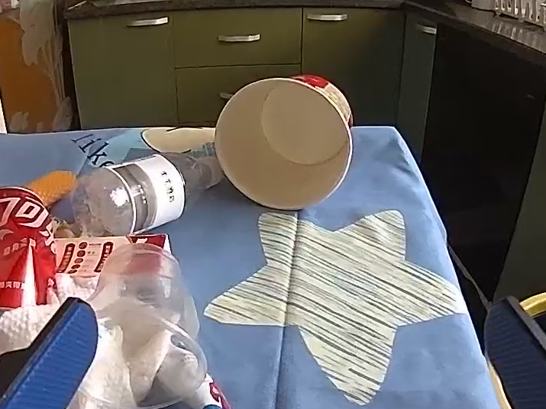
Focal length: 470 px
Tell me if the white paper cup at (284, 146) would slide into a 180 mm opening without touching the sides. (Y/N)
Y.
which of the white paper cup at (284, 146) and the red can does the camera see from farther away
The white paper cup is deeper.
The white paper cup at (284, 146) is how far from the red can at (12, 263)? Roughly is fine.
Somewhere around 281 mm.
